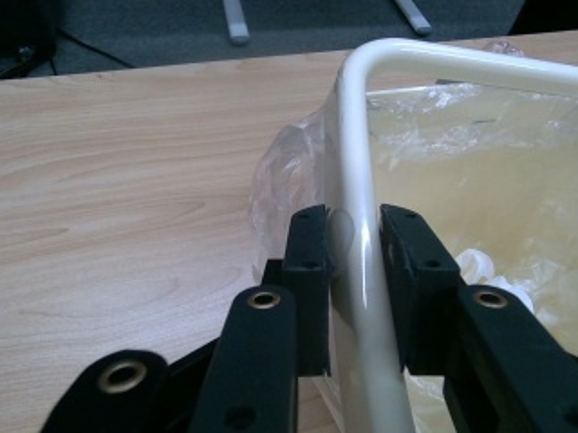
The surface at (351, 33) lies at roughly 1.5 meters from the camera.
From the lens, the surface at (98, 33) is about 1.4 meters away.
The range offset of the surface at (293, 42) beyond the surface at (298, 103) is 1.1 meters.
